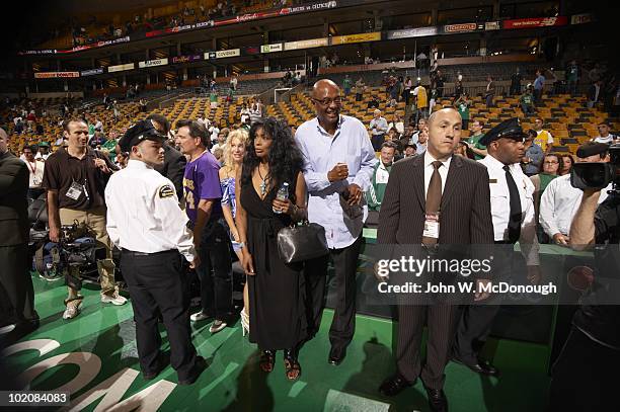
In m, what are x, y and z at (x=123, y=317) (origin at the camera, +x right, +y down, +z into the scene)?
(-1.78, 1.06, 3.14)

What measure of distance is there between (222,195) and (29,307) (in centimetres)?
206

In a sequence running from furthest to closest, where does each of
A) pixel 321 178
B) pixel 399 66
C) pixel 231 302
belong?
pixel 399 66 → pixel 231 302 → pixel 321 178

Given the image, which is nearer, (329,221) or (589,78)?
(329,221)

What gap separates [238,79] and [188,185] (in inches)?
1039

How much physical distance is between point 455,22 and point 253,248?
24.7 metres

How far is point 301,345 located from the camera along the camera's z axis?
251 cm

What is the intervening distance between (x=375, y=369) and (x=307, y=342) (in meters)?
0.58

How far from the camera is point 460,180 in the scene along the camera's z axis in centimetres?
182

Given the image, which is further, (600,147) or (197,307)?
(197,307)

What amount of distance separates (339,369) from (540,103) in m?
14.5

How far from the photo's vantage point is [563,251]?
7.50 feet

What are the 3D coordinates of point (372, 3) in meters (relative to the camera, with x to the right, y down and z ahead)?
(4.05, -13.16, 21.45)

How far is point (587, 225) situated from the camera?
1.23m

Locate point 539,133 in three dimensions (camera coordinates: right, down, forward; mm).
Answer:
(5376, -1709, 7738)

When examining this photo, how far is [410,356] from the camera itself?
2.00 metres

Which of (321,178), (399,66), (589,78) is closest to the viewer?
(321,178)

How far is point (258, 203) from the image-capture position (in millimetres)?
2121

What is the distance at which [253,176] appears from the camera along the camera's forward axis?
2145mm

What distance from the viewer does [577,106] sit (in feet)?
39.5

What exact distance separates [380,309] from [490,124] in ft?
35.7

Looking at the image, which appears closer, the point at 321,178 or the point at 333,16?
the point at 321,178

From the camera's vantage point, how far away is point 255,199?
2.12 m
